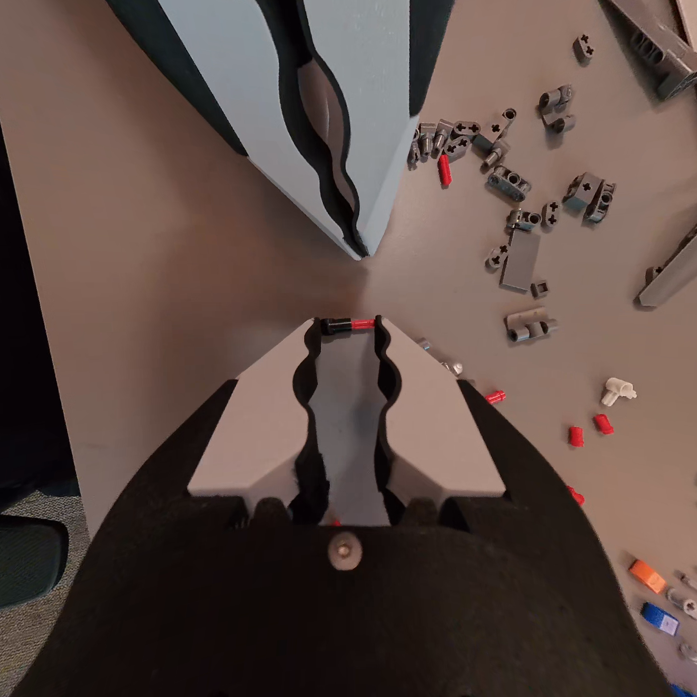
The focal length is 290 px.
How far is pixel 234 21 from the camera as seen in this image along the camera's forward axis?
2.92 inches

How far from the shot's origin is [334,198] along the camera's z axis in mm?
119

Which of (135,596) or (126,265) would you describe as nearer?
(135,596)

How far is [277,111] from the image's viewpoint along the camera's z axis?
90 mm

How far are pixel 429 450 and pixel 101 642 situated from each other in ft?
0.21

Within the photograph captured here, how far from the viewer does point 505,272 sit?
160 millimetres

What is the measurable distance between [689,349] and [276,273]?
0.775 ft

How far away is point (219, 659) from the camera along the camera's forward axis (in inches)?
1.52

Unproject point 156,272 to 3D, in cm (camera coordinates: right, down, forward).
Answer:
(-10.1, -4.0, 15.4)

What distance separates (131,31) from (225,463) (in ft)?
0.38

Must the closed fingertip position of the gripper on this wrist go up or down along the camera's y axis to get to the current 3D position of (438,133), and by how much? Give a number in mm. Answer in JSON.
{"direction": "up", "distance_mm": 103}

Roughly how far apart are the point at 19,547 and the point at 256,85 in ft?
1.36

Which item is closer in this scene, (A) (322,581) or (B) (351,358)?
(A) (322,581)

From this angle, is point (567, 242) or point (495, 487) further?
point (567, 242)

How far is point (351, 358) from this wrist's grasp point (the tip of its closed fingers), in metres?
0.02

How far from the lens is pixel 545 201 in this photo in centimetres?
16.7

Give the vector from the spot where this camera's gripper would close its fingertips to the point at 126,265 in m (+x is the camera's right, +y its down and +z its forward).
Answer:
(-0.117, -0.028, 0.000)

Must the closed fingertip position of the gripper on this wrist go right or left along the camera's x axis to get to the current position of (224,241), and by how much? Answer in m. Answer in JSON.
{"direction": "left", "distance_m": 0.067}

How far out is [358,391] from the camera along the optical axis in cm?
15.6

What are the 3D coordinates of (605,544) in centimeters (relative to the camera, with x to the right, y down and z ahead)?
(13.9, 10.6, 15.8)

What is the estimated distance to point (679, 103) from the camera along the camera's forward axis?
0.17 m

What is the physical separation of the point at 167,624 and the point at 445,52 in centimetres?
25.7

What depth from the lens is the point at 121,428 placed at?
149mm

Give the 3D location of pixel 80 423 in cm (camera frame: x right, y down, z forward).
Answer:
(-13.5, 3.8, 14.8)

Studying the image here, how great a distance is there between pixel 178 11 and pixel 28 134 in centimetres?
15.0
